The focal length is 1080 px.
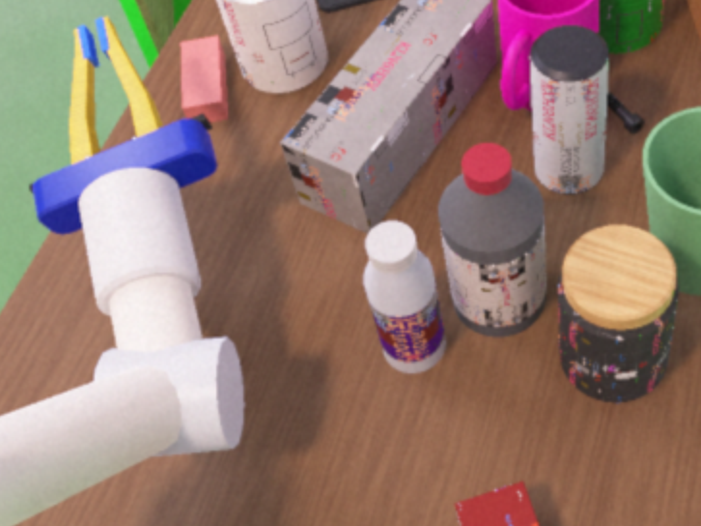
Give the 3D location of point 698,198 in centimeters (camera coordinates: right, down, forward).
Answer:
(24.9, -4.6, 75.2)

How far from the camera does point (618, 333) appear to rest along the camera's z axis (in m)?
0.635

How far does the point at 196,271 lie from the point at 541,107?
25.8 cm

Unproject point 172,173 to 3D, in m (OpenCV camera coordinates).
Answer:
(-0.116, -0.060, 0.727)

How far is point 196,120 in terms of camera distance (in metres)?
0.729

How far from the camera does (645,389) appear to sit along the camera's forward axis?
0.698 metres

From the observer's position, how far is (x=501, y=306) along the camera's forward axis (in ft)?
2.357

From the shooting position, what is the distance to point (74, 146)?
0.755 meters

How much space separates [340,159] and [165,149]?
0.403ft

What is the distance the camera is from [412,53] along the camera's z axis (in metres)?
0.814

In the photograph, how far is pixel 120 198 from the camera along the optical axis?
0.696 m

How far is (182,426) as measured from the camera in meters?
0.633

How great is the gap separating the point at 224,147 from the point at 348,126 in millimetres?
147

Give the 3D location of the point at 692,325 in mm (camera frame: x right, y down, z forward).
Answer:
(236, 44, 732)

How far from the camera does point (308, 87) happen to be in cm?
91.4
